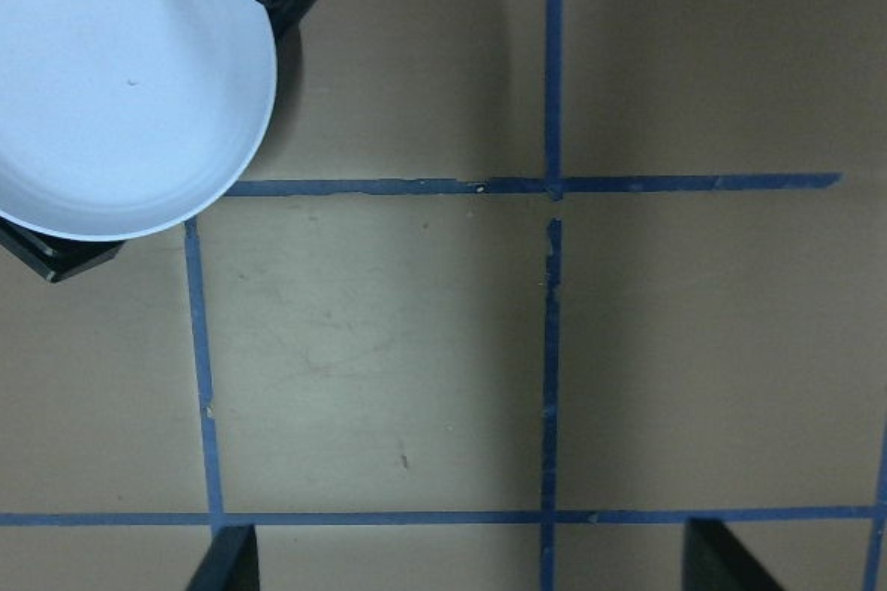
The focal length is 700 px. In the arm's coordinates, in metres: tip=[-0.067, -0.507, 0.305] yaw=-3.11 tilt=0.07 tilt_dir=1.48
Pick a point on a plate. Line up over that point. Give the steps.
Plate: pixel (101, 68)
Going straight down, the gripper lands at: (435, 291)
Gap right in the picture ≈ -0.197 m
Gap up in the picture ≈ 0.145 m
Picture right, in the arm's axes = (cos(yaw), sin(yaw)) = (cos(-3.11), sin(-3.11)) = (-1.000, -0.032)
Picture up, in the arm's axes = (-sin(yaw), cos(yaw)) = (0.032, -1.000)
Move = gap right × picture right + gap up × picture up = -0.197 × (-1.000, -0.032) + 0.145 × (0.032, -1.000) = (0.202, -0.139) m
Goal = tip + move = (-0.067, -0.507) + (0.202, -0.139) = (0.135, -0.646) m
Length of the move = √(0.202² + (-0.139)²) = 0.245 m
Already lined up (within 0.02 m)? 0.245 ≥ 0.02, so no
